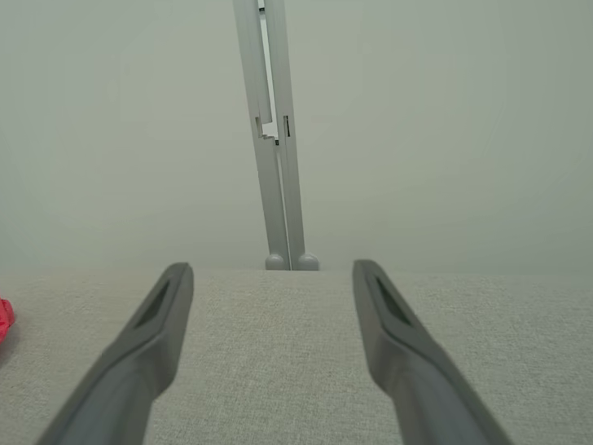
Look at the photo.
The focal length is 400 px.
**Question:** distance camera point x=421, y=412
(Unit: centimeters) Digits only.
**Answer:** 6.9

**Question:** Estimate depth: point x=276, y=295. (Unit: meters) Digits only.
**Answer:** 0.414

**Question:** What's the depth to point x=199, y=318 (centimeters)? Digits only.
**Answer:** 37.9

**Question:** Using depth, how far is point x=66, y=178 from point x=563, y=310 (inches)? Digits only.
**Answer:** 35.1

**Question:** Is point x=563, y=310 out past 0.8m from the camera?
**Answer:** no

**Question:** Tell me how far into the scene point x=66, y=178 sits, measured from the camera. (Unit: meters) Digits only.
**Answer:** 0.839

